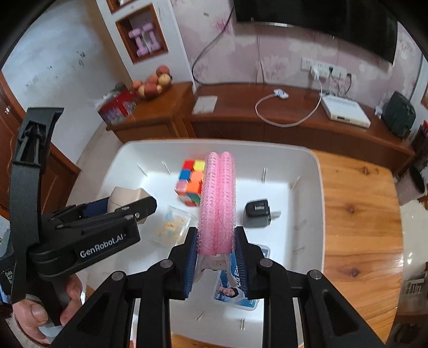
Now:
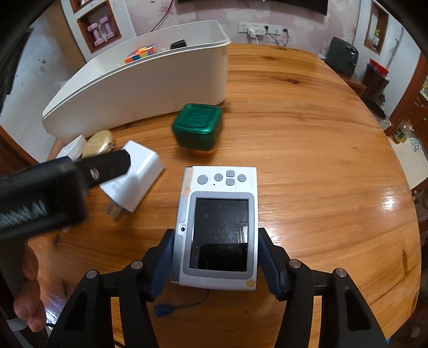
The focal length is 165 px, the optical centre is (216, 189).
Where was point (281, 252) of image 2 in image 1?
on the gripper
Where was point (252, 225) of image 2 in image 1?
out of view
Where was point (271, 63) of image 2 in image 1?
[348, 228]
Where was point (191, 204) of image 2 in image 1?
out of view
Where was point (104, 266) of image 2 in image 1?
out of view
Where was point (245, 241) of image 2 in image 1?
out of view
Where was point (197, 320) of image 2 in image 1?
out of view
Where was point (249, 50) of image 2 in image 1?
[333, 184]
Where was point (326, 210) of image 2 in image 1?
out of view
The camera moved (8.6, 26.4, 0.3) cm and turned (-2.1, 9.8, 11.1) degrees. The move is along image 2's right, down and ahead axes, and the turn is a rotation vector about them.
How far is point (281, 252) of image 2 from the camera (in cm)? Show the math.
In image 1: it moves with the camera, so can't triangulate
Estimated depth ≈ 8.2 cm
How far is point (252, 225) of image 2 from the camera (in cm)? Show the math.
In image 1: out of view, so can't triangulate
Estimated depth ≈ 9.9 cm
